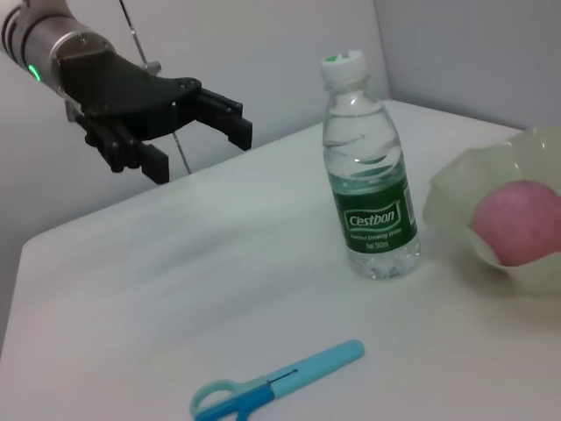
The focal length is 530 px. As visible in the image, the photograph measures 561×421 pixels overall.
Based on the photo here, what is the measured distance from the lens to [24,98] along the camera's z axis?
71.1 cm

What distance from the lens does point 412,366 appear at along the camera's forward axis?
341mm

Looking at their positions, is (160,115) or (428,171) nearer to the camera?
(160,115)

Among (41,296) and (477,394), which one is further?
(41,296)

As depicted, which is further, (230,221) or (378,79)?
(378,79)

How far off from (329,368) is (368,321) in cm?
5.4

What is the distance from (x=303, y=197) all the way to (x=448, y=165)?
20.0cm

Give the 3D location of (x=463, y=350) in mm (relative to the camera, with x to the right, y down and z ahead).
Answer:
(113, 88, 342)

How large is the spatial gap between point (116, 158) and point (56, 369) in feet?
0.690

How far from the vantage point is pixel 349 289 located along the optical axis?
1.413 ft

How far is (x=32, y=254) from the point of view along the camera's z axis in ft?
2.242

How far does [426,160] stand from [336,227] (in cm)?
15.9

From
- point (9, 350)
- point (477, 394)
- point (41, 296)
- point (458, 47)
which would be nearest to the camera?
point (477, 394)

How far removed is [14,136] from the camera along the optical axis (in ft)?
2.358

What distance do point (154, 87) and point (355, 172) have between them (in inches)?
6.09

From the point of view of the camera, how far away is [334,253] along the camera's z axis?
488mm

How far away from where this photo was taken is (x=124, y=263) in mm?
589

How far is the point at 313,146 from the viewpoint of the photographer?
0.768m

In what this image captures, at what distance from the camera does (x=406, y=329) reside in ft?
1.223

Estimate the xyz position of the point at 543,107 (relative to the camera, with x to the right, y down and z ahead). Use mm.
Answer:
(276, -112, 576)

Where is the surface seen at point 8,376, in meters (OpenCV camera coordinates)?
(-0.235, 0.139, 0.453)

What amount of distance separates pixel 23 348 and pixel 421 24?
61.9 cm

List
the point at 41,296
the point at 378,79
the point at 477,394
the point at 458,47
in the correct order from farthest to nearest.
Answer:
the point at 378,79, the point at 458,47, the point at 41,296, the point at 477,394
